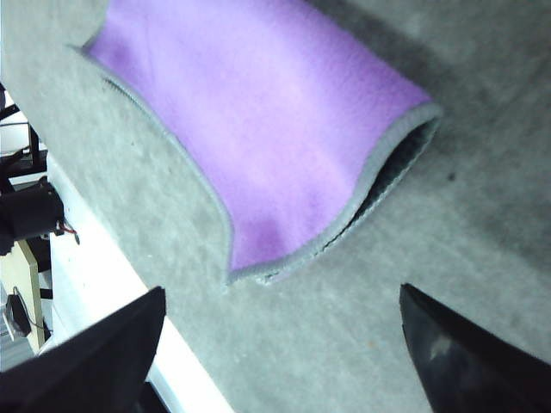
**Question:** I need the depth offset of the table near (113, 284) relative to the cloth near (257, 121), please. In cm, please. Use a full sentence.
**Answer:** Relative to the cloth near (257, 121), the table near (113, 284) is further back by 23.9 cm.

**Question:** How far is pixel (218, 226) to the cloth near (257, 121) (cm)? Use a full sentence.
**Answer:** Measured point to point, pixel (218, 226) and the cloth near (257, 121) are 8.8 cm apart.

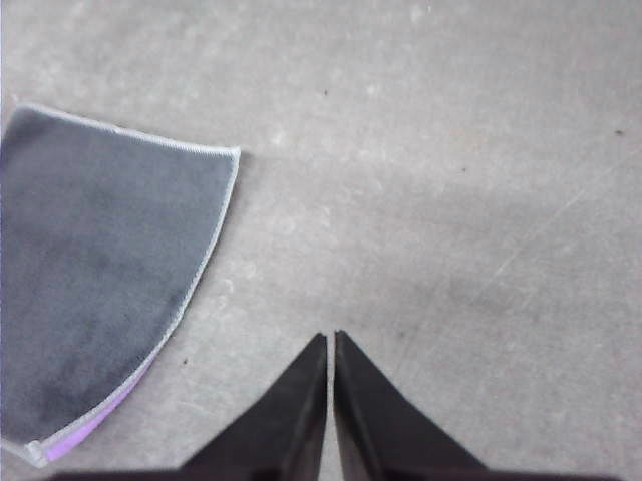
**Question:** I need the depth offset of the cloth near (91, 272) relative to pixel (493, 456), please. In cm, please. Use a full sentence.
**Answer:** Relative to pixel (493, 456), the cloth near (91, 272) is further back by 8.1 cm.

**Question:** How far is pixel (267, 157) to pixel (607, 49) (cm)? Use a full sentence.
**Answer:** Measured point to point, pixel (267, 157) and pixel (607, 49) are 28.5 cm apart.

